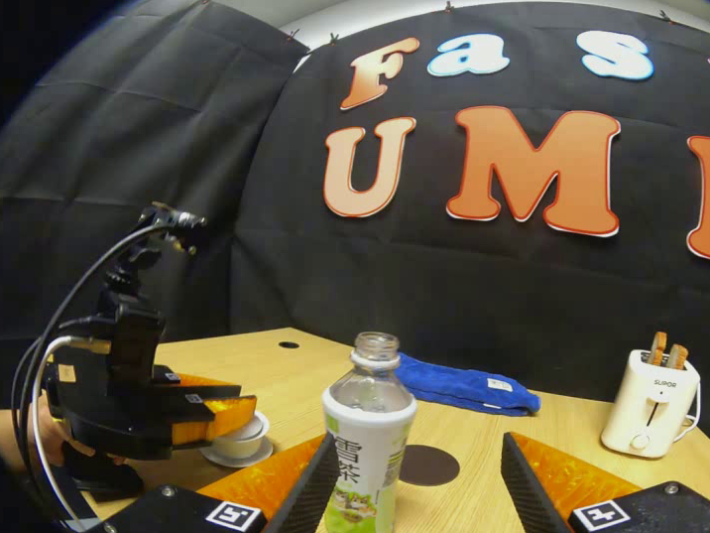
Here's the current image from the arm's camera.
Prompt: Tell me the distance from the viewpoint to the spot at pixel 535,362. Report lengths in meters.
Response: Depth: 0.465 m.

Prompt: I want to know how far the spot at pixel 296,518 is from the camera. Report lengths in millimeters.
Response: Close to 71 mm.

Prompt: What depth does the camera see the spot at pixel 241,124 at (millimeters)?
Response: 974 mm or so.

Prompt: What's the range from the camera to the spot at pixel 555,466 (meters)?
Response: 0.079 m.

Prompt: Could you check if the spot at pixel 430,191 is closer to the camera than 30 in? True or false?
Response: true

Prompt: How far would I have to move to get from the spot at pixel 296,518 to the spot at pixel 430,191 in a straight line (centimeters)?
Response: 61.8 cm or so.

